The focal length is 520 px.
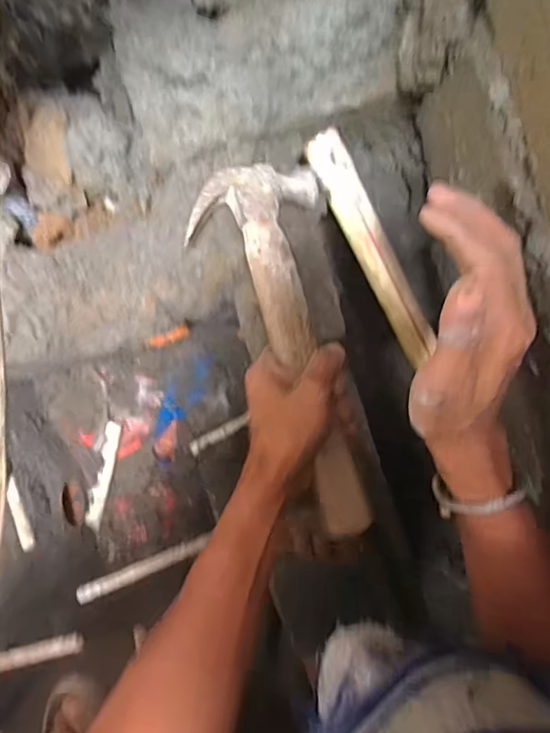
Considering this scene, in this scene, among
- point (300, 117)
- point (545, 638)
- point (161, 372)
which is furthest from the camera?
point (161, 372)

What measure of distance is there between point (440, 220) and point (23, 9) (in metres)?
0.40

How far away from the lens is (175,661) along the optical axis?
1.037ft

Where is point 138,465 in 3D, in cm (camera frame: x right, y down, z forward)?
(-24.0, 17.3, 90.8)

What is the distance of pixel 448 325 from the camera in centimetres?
25.7

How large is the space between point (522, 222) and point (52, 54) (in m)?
0.45

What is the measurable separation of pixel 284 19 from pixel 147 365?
611 mm

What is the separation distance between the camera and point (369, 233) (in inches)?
17.97

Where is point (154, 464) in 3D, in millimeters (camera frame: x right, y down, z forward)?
(-205, 166, 879)

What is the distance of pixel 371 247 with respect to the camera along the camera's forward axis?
1.509 ft

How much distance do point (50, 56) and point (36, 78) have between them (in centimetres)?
2.8

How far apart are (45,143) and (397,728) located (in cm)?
52.7

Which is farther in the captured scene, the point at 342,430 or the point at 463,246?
the point at 342,430

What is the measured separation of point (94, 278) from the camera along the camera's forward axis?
0.48 m

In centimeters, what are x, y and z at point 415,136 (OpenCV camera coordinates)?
(13.4, -21.8, 48.6)

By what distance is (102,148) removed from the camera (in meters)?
0.47

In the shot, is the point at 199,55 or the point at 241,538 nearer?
the point at 241,538

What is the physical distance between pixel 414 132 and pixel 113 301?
325mm

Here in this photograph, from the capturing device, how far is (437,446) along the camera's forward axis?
0.31 m

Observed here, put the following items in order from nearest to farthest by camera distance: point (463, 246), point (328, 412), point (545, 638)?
point (463, 246), point (545, 638), point (328, 412)

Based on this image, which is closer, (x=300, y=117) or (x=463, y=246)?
(x=463, y=246)

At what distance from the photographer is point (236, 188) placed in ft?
1.39

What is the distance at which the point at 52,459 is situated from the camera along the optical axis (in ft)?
2.77
